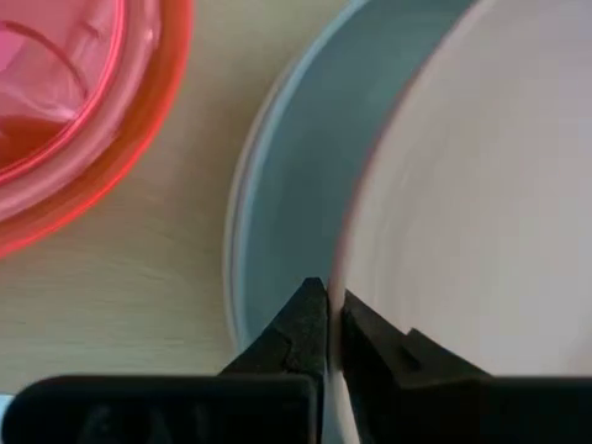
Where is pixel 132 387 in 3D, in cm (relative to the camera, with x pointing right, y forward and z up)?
(-1.5, 3.5, -1.5)

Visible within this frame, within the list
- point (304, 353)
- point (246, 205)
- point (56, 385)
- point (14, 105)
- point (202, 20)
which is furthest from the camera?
point (246, 205)

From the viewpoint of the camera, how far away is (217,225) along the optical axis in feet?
0.481

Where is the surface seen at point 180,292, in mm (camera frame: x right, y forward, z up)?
(-42, 143, -26)

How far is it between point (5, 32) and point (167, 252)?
78 mm

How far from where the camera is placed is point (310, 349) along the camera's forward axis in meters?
0.067

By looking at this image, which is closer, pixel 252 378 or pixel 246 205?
pixel 252 378

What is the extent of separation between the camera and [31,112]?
0.109 m

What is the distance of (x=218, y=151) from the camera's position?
0.468ft

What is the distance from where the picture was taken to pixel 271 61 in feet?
0.486

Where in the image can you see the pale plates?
[283,185]

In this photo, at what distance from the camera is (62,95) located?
112mm

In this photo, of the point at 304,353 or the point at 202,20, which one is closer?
the point at 304,353

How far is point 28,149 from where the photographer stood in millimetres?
110

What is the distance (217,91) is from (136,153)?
0.137 ft

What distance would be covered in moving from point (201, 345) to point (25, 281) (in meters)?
0.063

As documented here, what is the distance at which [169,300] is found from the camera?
141mm

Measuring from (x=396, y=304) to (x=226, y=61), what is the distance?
0.328 feet
